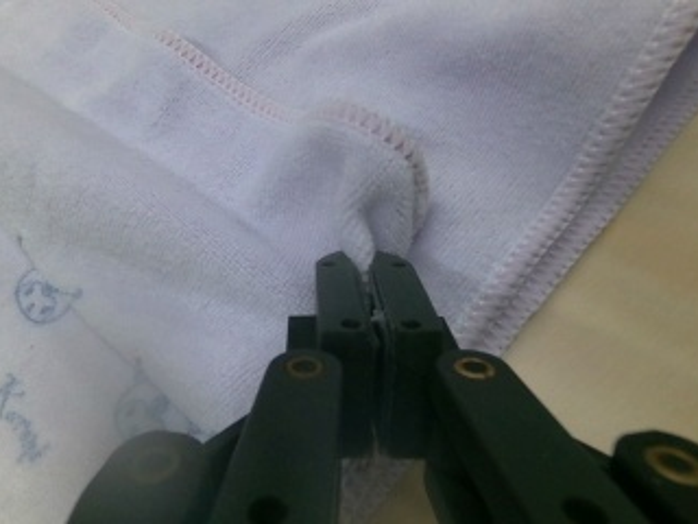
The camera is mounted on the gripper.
The surface at (3, 374) lies at a distance from the towel at (369, 197) of about 11.3 cm.
A string stretched from the surface at (400, 236) to the surface at (293, 92) would measure 6.9 cm.
The depth gap between the surface at (265, 396) and the farther towel at (369, 197) is 5.1 cm.
